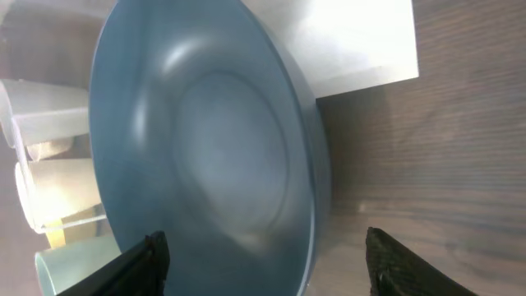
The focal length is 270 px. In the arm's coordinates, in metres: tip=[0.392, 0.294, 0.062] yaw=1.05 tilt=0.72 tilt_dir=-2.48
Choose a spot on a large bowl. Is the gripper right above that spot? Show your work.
Large bowl: at (210, 159)
Going straight down, the gripper lands at: (337, 194)
Gap right in the picture ≈ -0.093 m
Gap up in the picture ≈ 0.008 m
Picture right, in the arm's axes = (cos(yaw), sin(yaw)) = (cos(1.05), sin(1.05)) = (0.498, 0.867)
Picture up, in the arm's axes = (-sin(yaw), cos(yaw)) = (-0.867, 0.498)
Move = gap right × picture right + gap up × picture up = -0.093 × (0.498, 0.867) + 0.008 × (-0.867, 0.498) = (-0.053, -0.077) m
New position = tip + move = (0.392, 0.294) + (-0.053, -0.077) = (0.339, 0.217) m
Distance to move = √((-0.053)² + (-0.077)²) = 0.093 m
Lined up (within 0.02 m)? 0.093 ≥ 0.02, so no
